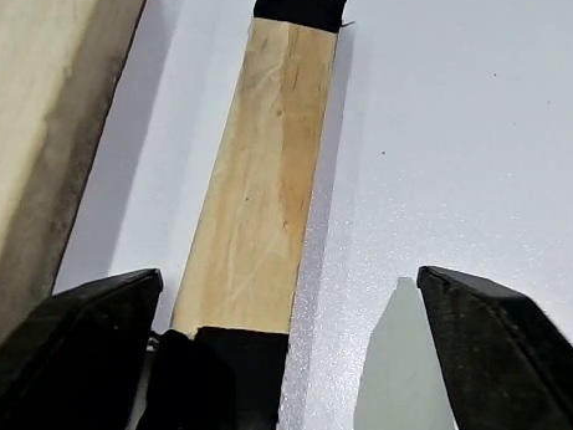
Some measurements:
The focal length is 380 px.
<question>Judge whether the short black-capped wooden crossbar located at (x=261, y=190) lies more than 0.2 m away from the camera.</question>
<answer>no</answer>
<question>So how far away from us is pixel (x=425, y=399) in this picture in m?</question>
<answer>I'd say 0.096 m.</answer>
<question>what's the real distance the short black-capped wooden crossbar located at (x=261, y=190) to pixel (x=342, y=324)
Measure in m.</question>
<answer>Close to 0.044 m.</answer>
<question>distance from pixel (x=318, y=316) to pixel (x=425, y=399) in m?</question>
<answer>Best guess: 0.035 m.</answer>
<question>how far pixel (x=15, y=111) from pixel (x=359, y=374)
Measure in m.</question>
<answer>My estimate is 0.116 m.</answer>
